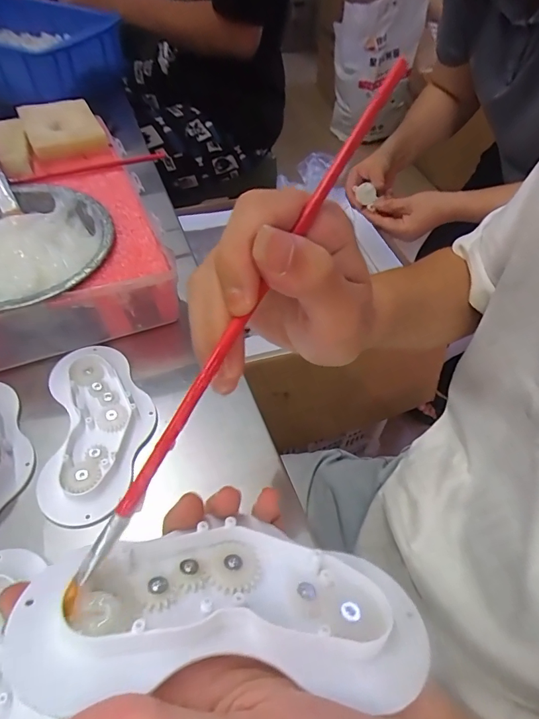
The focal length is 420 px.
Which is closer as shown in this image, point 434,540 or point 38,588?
point 38,588

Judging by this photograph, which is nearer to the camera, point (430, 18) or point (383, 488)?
point (383, 488)

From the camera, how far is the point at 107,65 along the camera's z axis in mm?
647

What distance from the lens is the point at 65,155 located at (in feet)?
1.425

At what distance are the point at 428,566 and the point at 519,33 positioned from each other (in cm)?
63.9

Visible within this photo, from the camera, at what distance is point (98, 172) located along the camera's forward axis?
0.428 m

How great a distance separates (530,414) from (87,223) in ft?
1.373

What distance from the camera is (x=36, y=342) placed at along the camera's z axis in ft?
1.146

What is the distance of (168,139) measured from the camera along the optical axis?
2.845ft

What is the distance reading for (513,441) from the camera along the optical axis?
1.122 feet

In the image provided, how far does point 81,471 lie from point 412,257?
851mm

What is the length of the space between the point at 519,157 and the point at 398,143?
0.187m

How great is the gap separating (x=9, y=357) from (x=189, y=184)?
71.6 cm

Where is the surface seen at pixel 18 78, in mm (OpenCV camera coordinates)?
(-347, -389, 586)

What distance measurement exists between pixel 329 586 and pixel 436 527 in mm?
233

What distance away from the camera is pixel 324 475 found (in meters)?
0.492

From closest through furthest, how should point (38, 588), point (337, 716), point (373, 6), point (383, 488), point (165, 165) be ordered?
point (337, 716)
point (38, 588)
point (383, 488)
point (165, 165)
point (373, 6)

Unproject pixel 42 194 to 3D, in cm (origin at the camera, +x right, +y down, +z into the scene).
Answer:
(-21.6, -15.7, 40.2)

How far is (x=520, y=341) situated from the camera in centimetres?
31.8

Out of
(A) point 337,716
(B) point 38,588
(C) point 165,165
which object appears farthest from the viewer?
(C) point 165,165

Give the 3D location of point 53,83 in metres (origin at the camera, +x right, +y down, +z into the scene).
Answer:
(-0.312, -0.399, 0.613)

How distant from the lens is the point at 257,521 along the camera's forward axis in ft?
0.681

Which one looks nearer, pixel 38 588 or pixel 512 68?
pixel 38 588
